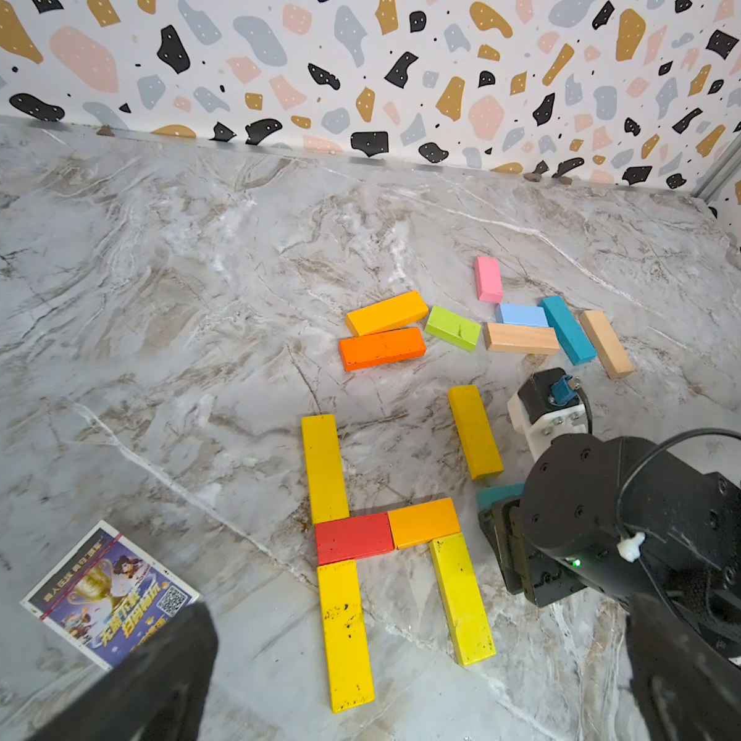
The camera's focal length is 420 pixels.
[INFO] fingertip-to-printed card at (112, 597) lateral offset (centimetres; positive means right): -20.5
